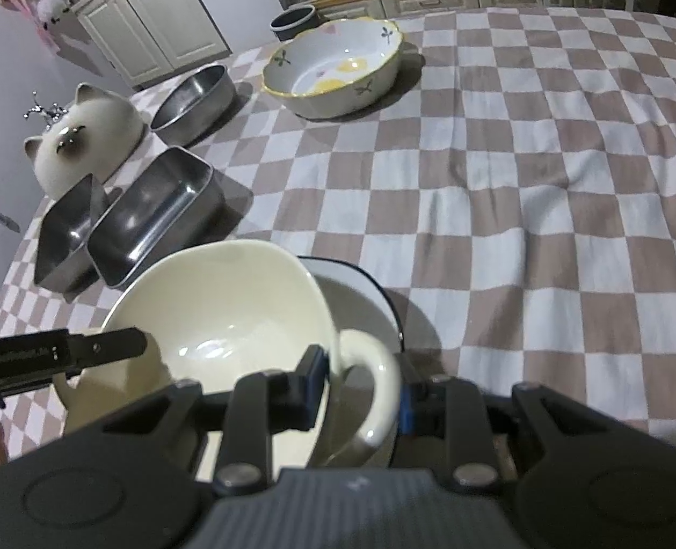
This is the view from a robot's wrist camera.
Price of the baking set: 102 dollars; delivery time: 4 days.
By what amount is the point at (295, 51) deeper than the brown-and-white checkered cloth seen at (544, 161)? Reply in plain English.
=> Something like 12.8 centimetres.
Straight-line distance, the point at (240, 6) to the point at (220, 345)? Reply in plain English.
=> My estimate is 209.2 centimetres.
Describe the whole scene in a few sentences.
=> A table is covered with a brown-and-white checkered cloth, and a cream bowl with handles sits tilted in front of the black gripper, over a pale dish with a dark rim. Metal pans and a white object with cat-like ears are on the left, and a white dish with a yellow scalloped rim and a floral pattern is farther back. Pale cabinets can be seen in the background.
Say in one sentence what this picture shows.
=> A black gripper is at a cream-colored bowl with handles on a table covered with a checkered cloth, with metal pans and other dishes nearby.
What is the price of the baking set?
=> The baking set costs 102 dollars.
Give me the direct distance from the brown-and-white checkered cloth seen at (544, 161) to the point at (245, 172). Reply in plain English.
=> They're about 24.7 centimetres apart.
